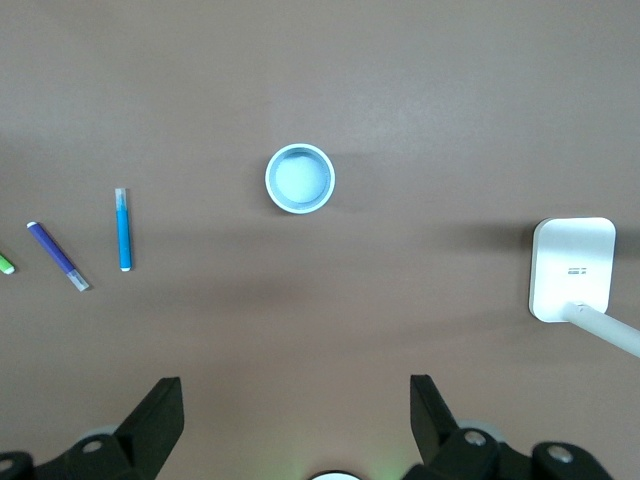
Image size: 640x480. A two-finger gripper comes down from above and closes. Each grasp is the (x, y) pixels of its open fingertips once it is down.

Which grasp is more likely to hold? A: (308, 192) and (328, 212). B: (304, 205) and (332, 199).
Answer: A

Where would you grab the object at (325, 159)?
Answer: [[284, 140], [292, 159]]

